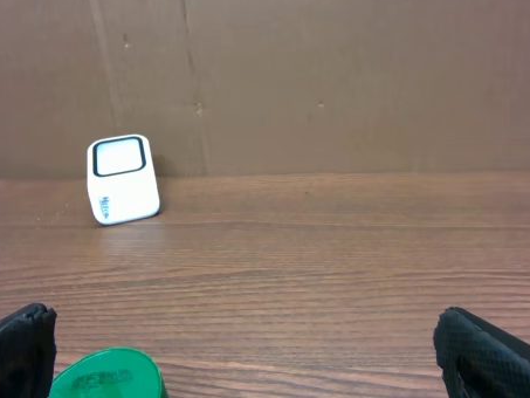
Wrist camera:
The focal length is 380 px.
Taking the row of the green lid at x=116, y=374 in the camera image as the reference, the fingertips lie above it.
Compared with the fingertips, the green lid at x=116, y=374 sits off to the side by 8 cm left.
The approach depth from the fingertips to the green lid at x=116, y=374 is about 7 cm.
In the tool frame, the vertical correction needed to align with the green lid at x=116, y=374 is 11 cm down.
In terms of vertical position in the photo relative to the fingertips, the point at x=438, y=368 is further down.
